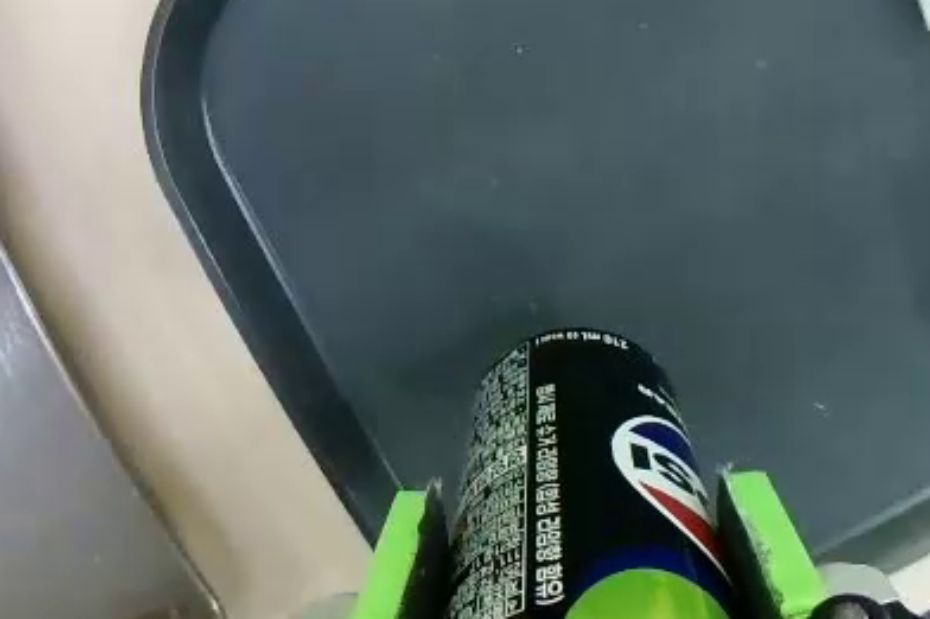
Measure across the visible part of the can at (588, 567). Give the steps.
True size ≈ 4.0 cm
Endpoints: (451, 570), (721, 565)
Apparent size = √((721 − 451)² + (570 − 565)²) = 270 px
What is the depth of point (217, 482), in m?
0.254
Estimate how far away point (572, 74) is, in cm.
22.7
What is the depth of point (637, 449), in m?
0.140
